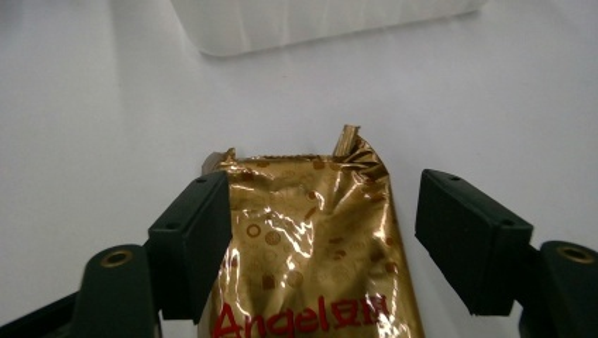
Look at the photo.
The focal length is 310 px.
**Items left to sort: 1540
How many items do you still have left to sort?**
1540 items

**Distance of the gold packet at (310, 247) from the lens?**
around 5in

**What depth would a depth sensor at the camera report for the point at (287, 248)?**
around 5in

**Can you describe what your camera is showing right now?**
A shiny gold packet with red lettering lies on a white surface between my black gripper fingers, with part of a translucent whitish container beyond it.

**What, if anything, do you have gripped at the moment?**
Nothing firmly; my fingers are open around a gold packet.

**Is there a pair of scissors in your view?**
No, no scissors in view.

